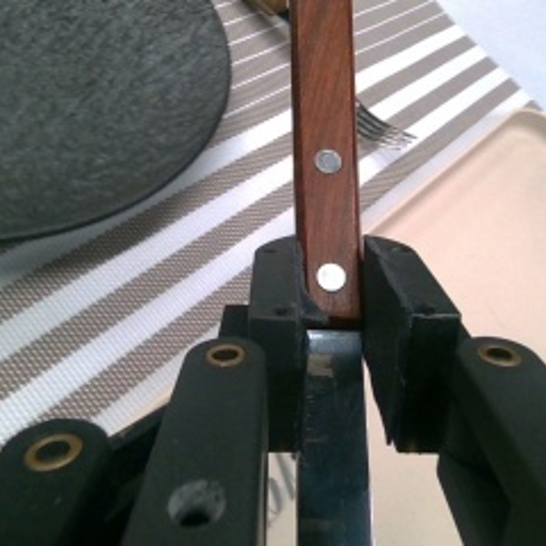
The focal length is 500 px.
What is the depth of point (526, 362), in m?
0.071
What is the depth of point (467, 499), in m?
0.071
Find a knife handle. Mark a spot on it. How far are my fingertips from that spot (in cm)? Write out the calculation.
Where the fingertips would meet: at (323, 281), depth ≈ 11.2 cm
Knife handle: at (331, 274), depth ≈ 9.8 cm
Ahead = object depth - fingertip depth = 9.8 - 11.2 = -1.4 cm
Right of the fingertips ≈ 0.0 cm
Down from the fingertips ≈ -0.2 cm
Total distance = sqrt(ahead^2 + right^2 + down^2) = sqrt((-1.4)^2 + 0.0^2 + (-0.2)^2) = 1.4 cm
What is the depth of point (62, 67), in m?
0.213
